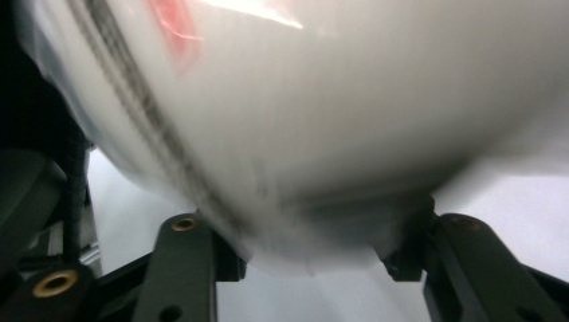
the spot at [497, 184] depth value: 16.9 cm
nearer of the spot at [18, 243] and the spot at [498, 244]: the spot at [498, 244]
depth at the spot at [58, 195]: 16.4 cm
